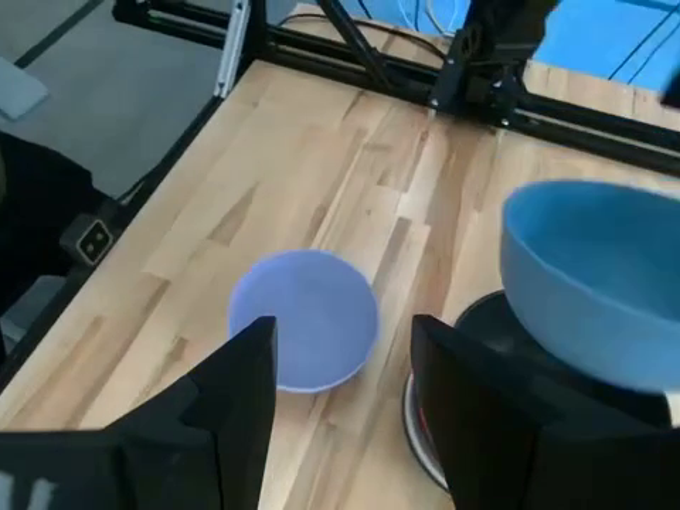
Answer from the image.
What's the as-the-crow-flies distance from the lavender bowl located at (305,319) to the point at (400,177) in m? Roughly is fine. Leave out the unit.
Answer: 0.27
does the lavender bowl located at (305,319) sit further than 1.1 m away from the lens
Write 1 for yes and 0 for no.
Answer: 0
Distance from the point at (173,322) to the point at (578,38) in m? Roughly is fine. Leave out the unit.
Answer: 2.73
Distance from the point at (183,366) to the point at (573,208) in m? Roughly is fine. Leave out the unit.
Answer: 0.39
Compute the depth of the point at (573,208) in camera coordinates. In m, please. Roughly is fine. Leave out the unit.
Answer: 0.32
